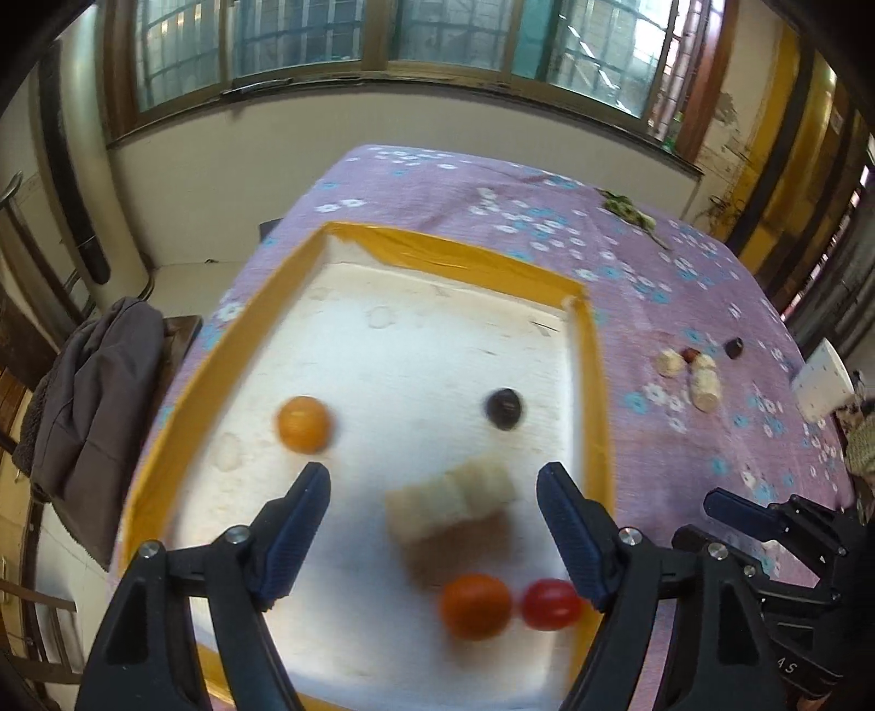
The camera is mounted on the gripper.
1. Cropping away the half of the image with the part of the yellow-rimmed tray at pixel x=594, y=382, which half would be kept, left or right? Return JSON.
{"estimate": "left"}
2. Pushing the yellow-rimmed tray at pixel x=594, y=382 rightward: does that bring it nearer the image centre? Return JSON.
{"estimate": "no"}
